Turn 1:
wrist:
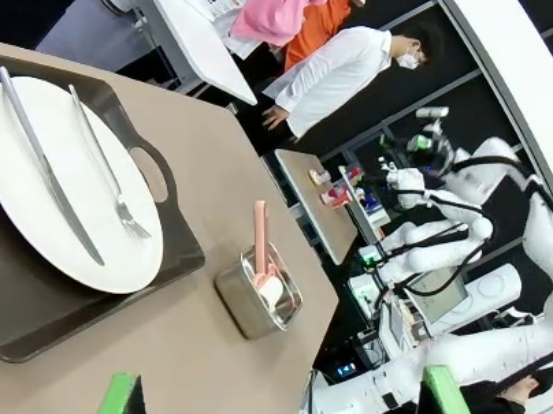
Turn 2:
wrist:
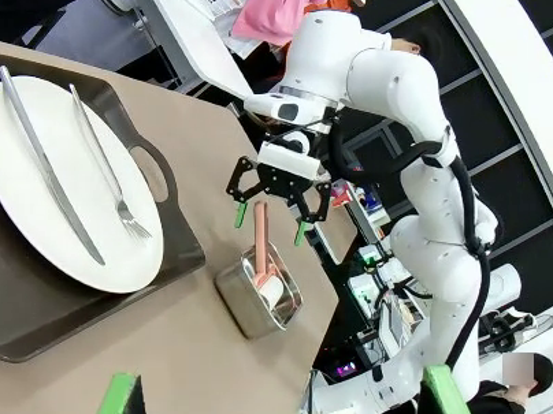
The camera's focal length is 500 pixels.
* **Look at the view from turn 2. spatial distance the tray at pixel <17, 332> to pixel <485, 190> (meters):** 5.160
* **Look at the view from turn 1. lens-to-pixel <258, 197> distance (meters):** 1.132
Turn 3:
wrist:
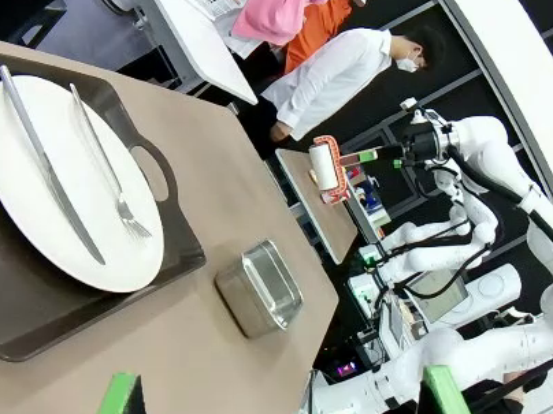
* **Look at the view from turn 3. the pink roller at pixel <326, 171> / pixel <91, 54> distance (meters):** 2.102
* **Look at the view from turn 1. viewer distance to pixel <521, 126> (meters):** 4.570
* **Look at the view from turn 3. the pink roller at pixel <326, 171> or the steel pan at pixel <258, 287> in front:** steel pan
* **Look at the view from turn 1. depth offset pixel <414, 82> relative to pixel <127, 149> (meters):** 4.306
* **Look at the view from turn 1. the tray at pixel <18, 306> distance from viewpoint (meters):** 0.345
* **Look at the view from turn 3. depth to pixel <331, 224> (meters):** 2.515
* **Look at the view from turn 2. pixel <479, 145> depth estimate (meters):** 4.863
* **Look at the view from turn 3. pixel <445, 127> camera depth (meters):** 1.086
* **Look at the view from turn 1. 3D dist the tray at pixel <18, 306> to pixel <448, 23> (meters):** 5.192
